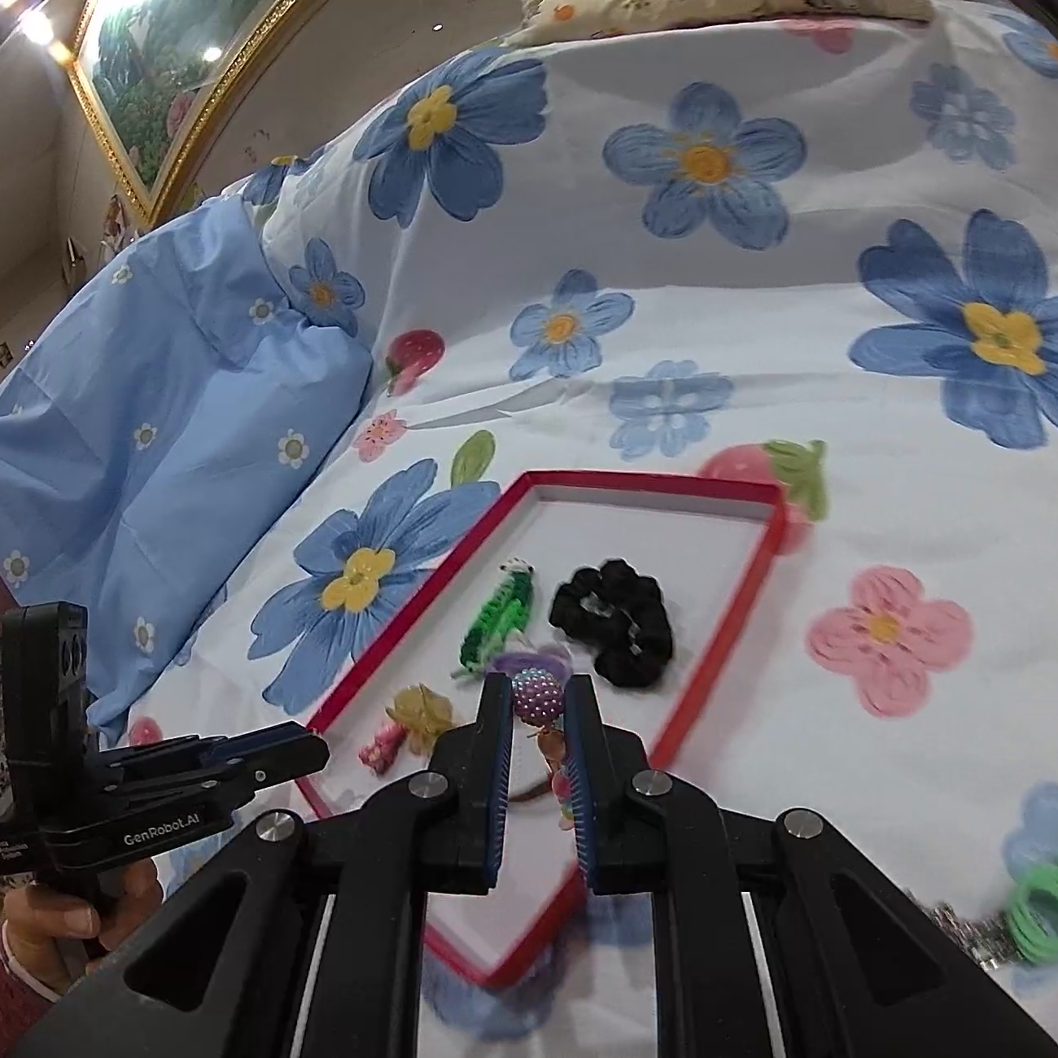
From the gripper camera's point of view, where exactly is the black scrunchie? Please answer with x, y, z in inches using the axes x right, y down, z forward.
(1.7, 1.1, 10.8)
